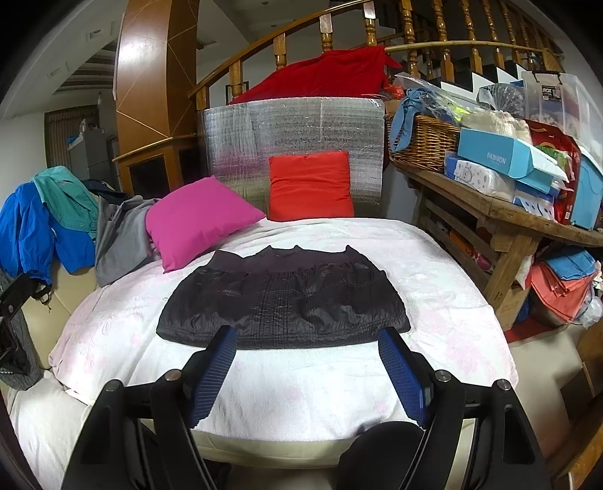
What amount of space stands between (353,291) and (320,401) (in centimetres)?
23.2

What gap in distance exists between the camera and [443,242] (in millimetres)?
1088

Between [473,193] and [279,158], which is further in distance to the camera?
[279,158]

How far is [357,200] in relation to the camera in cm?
122.7

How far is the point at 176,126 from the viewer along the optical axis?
35.48 inches

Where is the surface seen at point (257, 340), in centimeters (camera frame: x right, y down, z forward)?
(-8.7, 13.7, 40.1)

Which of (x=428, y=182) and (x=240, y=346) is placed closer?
(x=240, y=346)

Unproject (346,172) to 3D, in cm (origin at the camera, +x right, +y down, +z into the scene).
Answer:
(20.8, -46.5, 108.4)

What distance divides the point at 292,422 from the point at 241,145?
4.041ft

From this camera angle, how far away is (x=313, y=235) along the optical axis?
0.829m

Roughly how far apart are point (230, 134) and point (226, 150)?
0.095m

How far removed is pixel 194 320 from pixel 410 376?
0.438 m

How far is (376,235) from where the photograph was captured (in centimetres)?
82.6

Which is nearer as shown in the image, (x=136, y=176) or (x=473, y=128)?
(x=473, y=128)

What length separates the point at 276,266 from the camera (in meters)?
0.591

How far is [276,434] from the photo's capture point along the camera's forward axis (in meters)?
0.301

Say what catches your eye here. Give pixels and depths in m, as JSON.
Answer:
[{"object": "silver quilted panel", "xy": [290, 132], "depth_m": 1.061}, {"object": "white bedspread", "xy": [294, 400], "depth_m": 0.344}]

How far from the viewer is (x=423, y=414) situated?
63 millimetres
